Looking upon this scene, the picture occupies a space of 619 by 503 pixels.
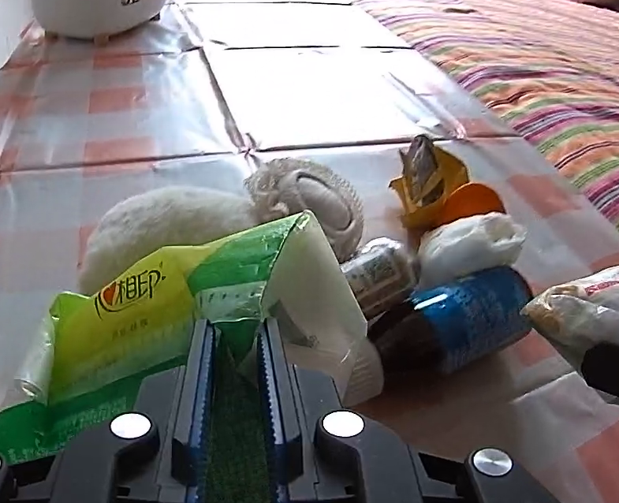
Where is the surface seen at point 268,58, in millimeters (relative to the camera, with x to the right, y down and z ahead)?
(-44, -225, 534)

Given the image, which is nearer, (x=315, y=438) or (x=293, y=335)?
(x=315, y=438)

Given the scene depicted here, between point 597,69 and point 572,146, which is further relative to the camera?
point 597,69

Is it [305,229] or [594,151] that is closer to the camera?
[305,229]

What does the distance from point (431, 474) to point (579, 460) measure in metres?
0.183

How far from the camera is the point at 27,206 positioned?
0.284m

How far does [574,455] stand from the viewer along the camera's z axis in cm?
20.4

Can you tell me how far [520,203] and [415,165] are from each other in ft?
0.429

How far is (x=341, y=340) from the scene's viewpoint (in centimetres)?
14.8

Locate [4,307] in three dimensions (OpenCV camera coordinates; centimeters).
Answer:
(-16.2, 3.3, 22.2)

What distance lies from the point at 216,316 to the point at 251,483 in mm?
45

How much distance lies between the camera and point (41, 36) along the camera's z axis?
54.5 cm

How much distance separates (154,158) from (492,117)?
0.360 m

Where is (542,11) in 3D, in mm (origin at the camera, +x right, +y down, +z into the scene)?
(697, -656, 1150)

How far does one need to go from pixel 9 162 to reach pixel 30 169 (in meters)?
0.025

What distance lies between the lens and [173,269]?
0.461ft

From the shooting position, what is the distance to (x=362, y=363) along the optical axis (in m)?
0.198

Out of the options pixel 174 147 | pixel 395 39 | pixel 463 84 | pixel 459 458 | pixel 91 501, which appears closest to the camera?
pixel 91 501

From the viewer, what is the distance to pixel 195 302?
130mm

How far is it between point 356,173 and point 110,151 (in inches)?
7.56

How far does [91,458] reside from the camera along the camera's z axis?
64mm

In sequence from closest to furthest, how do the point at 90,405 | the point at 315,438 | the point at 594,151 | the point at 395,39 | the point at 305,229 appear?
the point at 315,438 < the point at 90,405 < the point at 305,229 < the point at 594,151 < the point at 395,39

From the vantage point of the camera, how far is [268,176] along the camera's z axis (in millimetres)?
257
